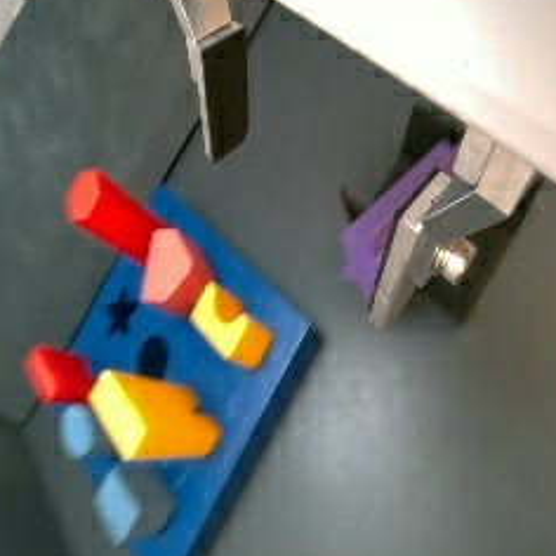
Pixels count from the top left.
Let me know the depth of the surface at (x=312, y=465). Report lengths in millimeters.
Looks like 347 millimeters.
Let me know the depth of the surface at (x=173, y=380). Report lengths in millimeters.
Looks like 366 millimeters.
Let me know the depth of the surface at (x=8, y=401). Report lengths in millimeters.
Looks like 476 millimeters.
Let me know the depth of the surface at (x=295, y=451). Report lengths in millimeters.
Looks like 356 millimeters.
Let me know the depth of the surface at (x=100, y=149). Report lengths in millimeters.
Looks like 463 millimeters.
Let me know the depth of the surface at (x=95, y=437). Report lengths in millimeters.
Looks like 328 millimeters.
